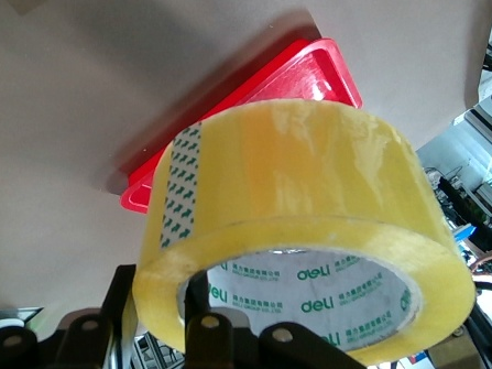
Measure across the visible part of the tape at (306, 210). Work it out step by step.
Real size ≈ 8.7 cm
Edges: (148, 218), (452, 241)
Size in pixels = √((452 − 148)² + (241 − 218)²) = 305 px
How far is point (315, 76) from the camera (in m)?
0.564
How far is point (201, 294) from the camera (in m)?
0.136
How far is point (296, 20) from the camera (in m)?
0.476
